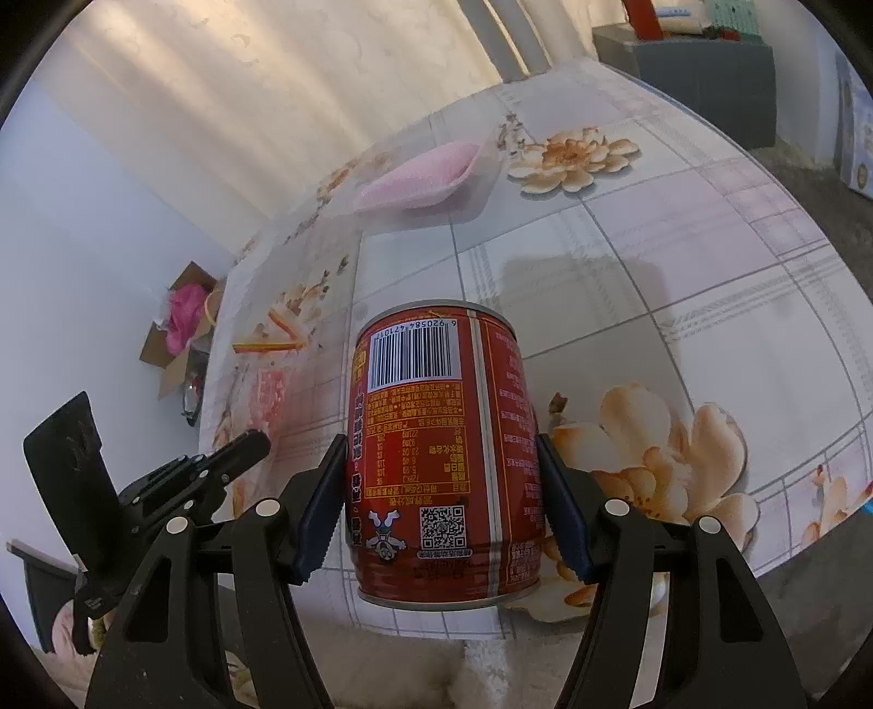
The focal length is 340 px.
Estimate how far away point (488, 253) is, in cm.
22.3
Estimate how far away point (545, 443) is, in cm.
10.4
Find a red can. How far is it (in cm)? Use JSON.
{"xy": [442, 458], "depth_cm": 8.5}
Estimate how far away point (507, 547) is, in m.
0.078
